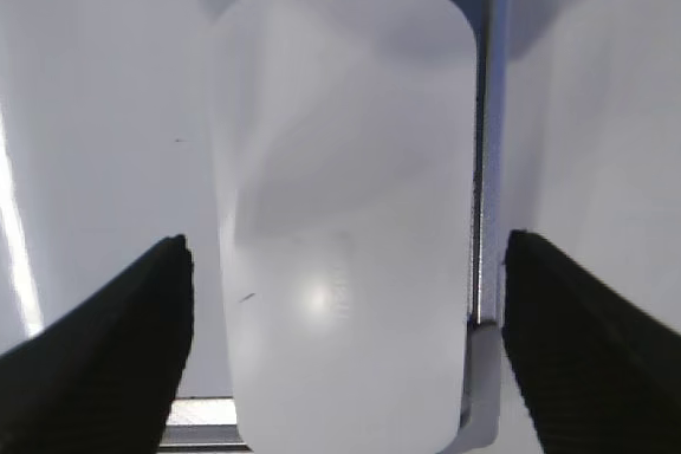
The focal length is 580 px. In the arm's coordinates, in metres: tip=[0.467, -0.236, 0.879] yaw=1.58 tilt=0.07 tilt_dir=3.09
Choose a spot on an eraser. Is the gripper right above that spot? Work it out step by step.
Eraser: at (343, 207)
Going straight down, the gripper lands at: (343, 214)
Error right in the image ≈ 0.000 m
Error up in the image ≈ 0.002 m
Image right, in the arm's axes = (cos(yaw), sin(yaw)) = (cos(1.58), sin(1.58)) = (-0.009, 1.000)
Image up, in the arm's axes = (-sin(yaw), cos(yaw)) = (-1.000, -0.009)
Move = error right × image right + error up × image up = 0.000 × (-0.009, 1.000) + 0.002 × (-1.000, -0.009) = (-0.002, 0.000) m
Target = tip + move = (0.467, -0.236) + (-0.002, 0.000) = (0.465, -0.236) m
Distance to move = √((-0.002)² + 0.000²) = 0.002 m
Lined up (within 0.02 m)? 0.002 < 0.02, so yes
